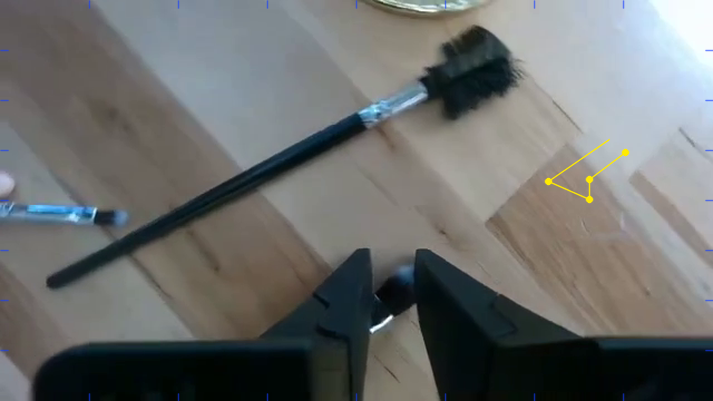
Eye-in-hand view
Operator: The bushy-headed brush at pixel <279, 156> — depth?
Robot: 9.4 cm
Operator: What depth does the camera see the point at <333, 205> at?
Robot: 9.5 cm
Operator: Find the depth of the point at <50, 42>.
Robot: 9.4 cm
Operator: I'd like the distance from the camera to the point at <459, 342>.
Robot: 7.1 cm
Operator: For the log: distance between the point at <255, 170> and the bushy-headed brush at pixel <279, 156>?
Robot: 0.7 cm
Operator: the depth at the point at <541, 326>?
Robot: 6.3 cm
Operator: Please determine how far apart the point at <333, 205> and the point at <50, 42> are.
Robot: 8.6 cm
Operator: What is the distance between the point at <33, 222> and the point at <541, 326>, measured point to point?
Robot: 12.2 cm
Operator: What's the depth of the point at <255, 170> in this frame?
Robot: 9.4 cm
